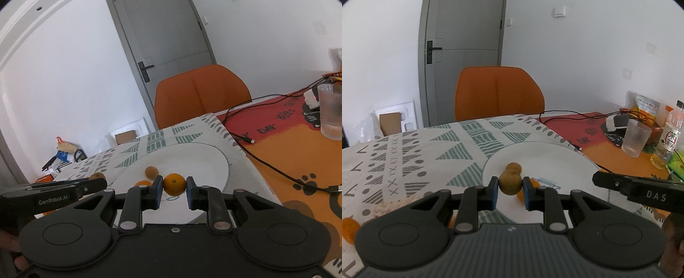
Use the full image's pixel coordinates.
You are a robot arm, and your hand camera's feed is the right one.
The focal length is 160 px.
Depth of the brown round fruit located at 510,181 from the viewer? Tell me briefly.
I'd say 0.136 m.

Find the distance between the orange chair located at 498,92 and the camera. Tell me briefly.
0.766 m from the camera.

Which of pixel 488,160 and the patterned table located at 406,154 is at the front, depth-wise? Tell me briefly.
That would be pixel 488,160.

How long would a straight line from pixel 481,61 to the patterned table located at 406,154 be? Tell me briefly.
roughly 1.470 m

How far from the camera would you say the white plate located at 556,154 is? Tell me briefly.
Around 0.311 m.

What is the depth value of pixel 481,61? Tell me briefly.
The depth is 1.482 m.

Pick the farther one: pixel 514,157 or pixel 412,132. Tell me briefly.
Pixel 412,132 is further.

